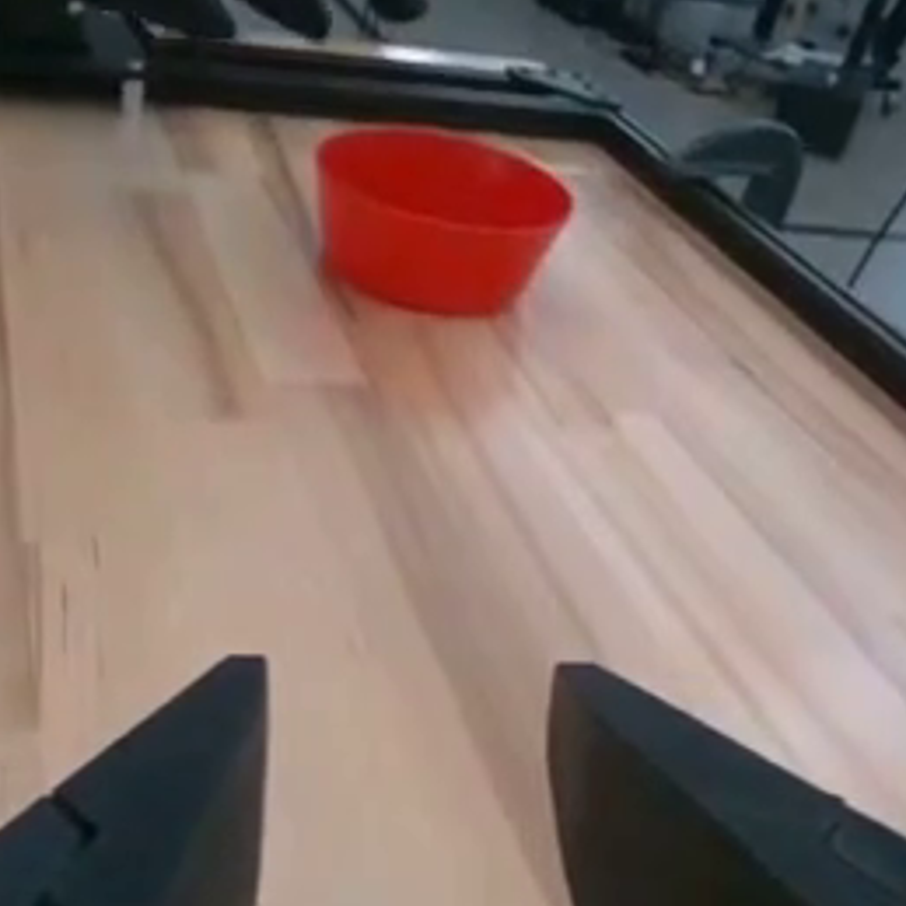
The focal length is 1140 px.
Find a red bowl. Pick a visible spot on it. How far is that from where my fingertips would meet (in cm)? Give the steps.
Where the fingertips would meet: at (431, 703), depth: about 10.9 cm
Red bowl: at (421, 169), depth: about 55.4 cm
Ahead = object depth - fingertip depth = 55.4 - 10.9 = 44.5 cm
Right of the fingertips: about 3.8 cm
Down from the fingertips: about -18.4 cm
Straight-line distance = sqrt(ahead^2 + right^2 + down^2) = sqrt(44.5^2 + 3.8^2 + (-18.4)^2) = 48.3 cm
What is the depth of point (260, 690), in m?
0.099
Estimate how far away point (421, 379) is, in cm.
45.1
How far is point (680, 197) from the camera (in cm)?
66.6
